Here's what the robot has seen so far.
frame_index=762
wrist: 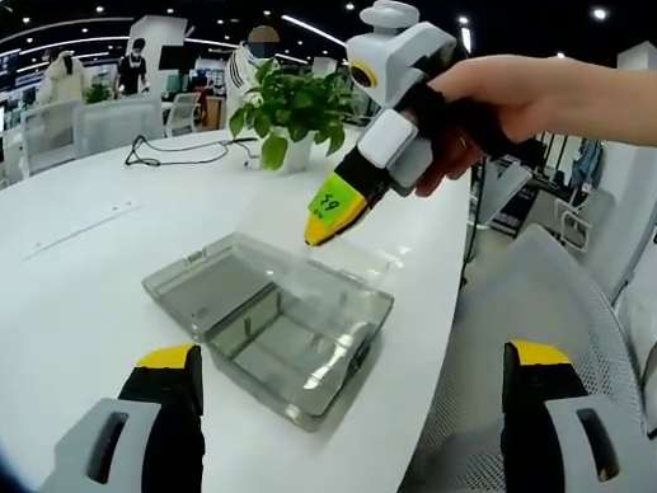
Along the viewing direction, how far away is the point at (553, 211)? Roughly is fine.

186 cm

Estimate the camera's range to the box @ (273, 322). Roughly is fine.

28 cm

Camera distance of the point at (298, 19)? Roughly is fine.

374 cm

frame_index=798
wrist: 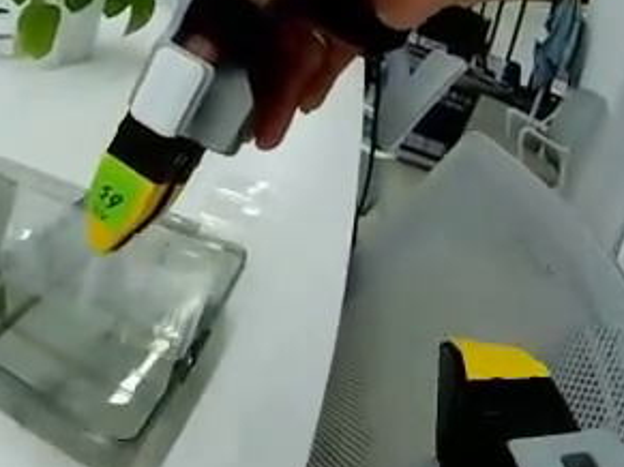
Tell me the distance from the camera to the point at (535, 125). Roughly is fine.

232 cm

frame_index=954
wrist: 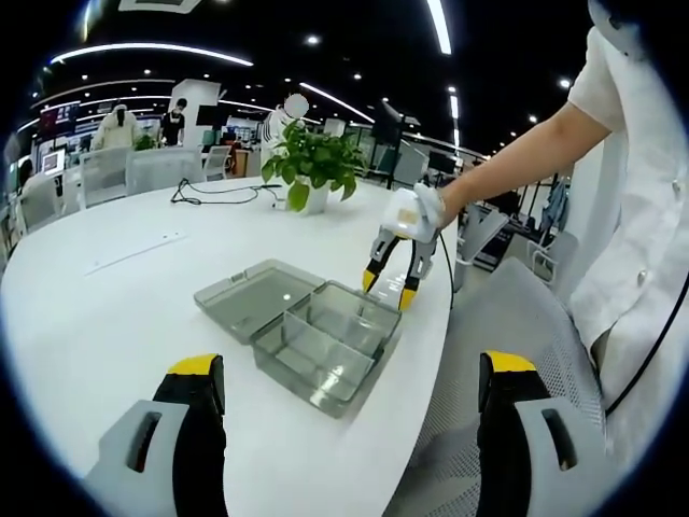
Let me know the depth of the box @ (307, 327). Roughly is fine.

23 cm

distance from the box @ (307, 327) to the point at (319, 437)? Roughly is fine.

12 cm

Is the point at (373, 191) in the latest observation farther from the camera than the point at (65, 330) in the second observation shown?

yes

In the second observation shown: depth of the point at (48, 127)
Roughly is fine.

42 cm

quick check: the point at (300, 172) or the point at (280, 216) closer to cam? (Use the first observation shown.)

the point at (280, 216)

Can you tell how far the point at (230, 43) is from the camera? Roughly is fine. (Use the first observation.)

400 cm

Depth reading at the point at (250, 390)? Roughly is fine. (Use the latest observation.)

19 cm

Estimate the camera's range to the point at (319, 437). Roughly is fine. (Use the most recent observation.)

16 cm

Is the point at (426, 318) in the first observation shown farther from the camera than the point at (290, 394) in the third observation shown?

yes

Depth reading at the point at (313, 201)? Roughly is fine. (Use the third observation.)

73 cm

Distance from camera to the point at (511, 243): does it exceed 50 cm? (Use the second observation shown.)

no

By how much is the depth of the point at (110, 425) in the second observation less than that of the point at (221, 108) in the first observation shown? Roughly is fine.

360 cm

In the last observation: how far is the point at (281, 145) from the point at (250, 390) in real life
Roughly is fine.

71 cm

